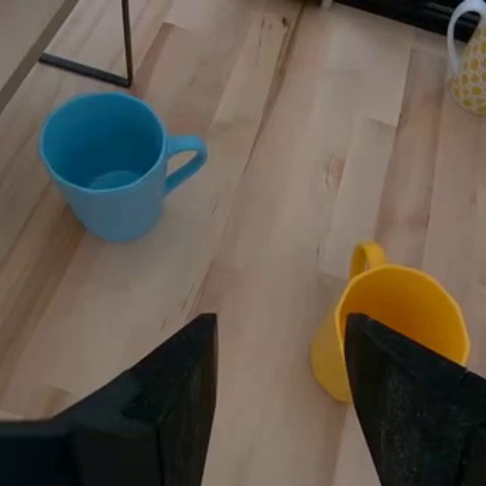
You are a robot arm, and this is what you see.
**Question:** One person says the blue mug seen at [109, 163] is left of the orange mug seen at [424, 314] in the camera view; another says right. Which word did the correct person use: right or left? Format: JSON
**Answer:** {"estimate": "left"}

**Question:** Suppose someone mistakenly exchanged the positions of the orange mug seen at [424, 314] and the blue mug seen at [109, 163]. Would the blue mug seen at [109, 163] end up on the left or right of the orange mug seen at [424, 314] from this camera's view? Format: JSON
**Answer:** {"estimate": "right"}

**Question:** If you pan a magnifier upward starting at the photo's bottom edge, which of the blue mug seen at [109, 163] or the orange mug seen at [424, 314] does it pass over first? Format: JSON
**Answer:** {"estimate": "the orange mug"}

